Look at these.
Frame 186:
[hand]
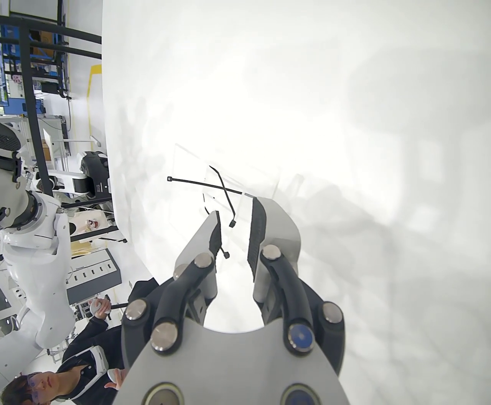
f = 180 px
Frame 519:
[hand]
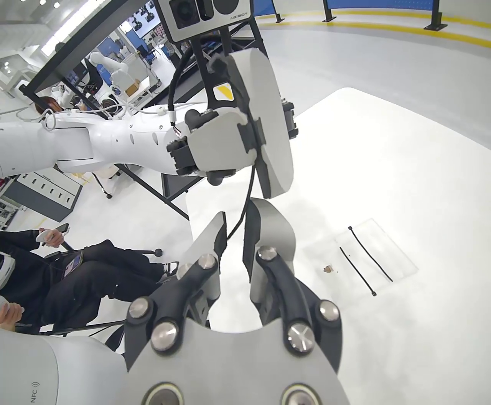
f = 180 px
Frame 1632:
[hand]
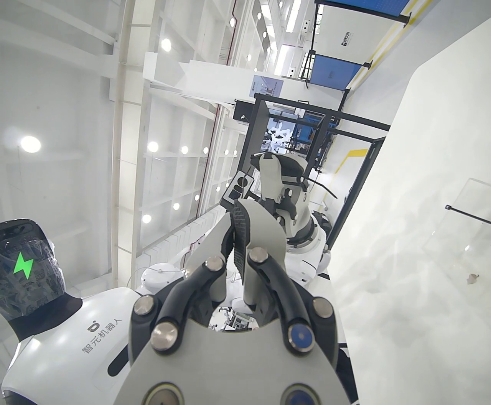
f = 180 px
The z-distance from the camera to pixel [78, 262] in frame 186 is 262.8 cm.
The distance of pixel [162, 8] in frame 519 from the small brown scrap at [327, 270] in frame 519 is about 36.9 cm.
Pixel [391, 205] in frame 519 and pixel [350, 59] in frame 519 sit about 217.8 cm from each other.
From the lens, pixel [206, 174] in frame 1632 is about 505.4 cm away.
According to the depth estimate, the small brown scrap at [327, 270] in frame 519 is 30.8 cm from the camera.
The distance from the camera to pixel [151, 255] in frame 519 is 138.9 cm.
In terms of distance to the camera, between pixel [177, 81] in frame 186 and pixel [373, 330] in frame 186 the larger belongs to pixel [177, 81] in frame 186.
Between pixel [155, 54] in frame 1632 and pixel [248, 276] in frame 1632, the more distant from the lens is pixel [155, 54] in frame 1632.
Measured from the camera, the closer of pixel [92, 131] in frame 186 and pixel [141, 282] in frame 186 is pixel [141, 282] in frame 186.
